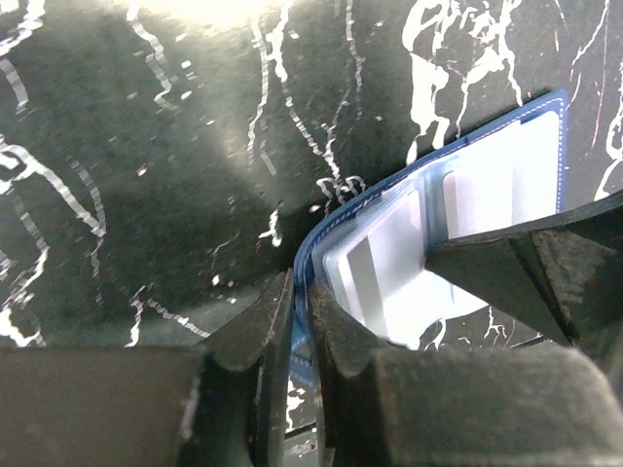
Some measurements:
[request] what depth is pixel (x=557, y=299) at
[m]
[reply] 0.148 metres
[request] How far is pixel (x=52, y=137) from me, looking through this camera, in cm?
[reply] 11.4 centimetres
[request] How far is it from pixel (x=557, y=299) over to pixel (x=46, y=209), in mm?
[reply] 187 millimetres
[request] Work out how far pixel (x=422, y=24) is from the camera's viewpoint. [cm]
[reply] 14.2 centimetres
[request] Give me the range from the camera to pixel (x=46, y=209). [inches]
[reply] 4.8 inches
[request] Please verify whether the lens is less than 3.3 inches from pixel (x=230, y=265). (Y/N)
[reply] N
